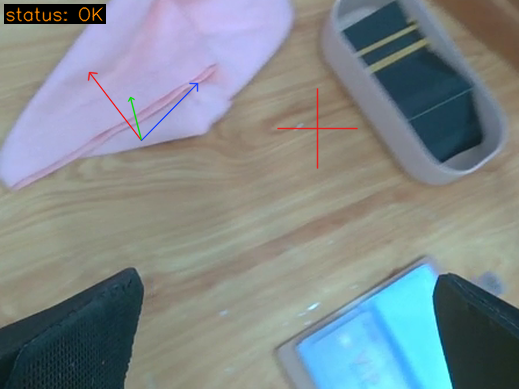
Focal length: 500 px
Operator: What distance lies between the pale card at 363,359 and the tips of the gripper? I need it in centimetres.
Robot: around 25.5 centimeters
